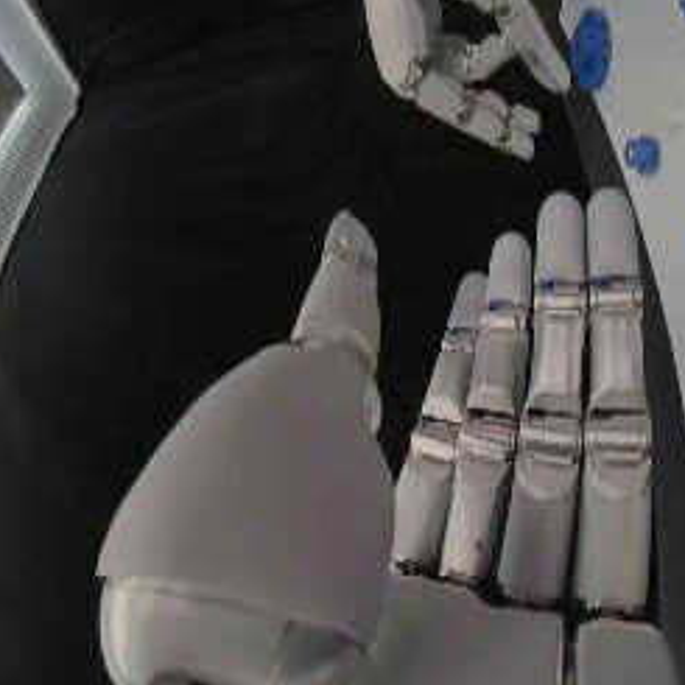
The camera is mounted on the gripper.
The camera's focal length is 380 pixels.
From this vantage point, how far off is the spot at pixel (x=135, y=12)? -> 1.232m.
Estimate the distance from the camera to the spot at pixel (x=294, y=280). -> 0.846m.
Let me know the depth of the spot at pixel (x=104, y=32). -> 1.248m.
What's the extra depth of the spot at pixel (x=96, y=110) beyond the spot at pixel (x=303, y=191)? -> 0.384m.
